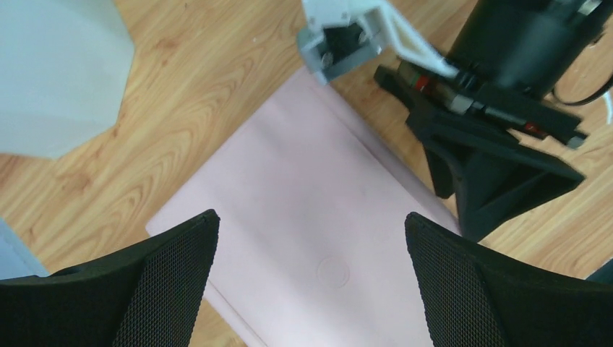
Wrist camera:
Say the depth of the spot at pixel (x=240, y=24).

32.4 cm

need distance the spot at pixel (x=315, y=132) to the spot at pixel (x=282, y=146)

2.8 cm

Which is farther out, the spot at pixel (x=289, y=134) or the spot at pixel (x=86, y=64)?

the spot at pixel (x=86, y=64)

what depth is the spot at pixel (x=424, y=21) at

30.2 cm

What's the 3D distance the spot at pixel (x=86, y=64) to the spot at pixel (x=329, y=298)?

30.9 cm

